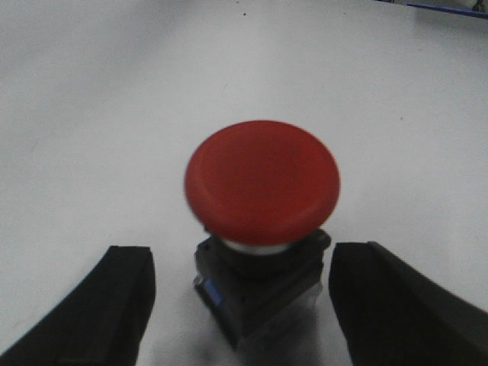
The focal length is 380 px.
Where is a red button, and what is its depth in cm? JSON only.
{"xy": [261, 179], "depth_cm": 8.7}
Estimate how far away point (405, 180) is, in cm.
18.0
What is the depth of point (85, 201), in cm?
16.9
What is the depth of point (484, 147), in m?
0.20
